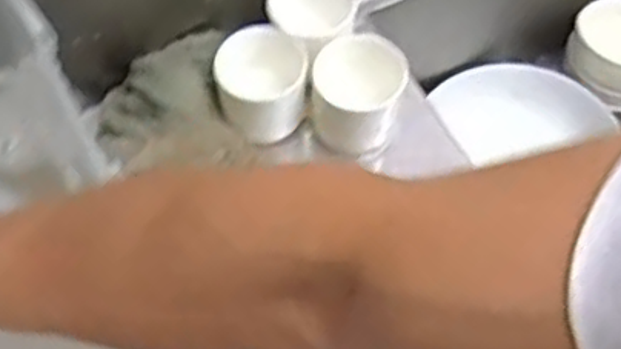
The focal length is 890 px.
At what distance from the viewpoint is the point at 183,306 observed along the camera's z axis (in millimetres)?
341

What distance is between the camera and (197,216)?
0.322 metres

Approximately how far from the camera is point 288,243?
0.996 ft

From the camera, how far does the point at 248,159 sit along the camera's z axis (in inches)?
26.53

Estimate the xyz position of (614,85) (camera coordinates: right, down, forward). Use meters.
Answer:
(0.298, -0.086, 0.921)

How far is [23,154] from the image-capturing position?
0.559 m

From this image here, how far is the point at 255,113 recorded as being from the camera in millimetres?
677

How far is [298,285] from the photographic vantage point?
30.7 centimetres

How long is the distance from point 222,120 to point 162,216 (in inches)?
13.75

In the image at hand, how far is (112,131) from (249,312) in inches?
15.11

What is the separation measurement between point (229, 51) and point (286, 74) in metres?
0.045

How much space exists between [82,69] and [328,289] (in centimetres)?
44.5

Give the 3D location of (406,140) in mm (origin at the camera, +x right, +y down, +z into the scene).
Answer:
(75, -26, 715)

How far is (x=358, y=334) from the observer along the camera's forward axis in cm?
30.3

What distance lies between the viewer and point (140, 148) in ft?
2.134

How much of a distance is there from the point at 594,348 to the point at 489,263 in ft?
0.118

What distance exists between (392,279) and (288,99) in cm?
39.8

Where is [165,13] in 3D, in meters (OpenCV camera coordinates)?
(-0.113, -0.125, 0.691)
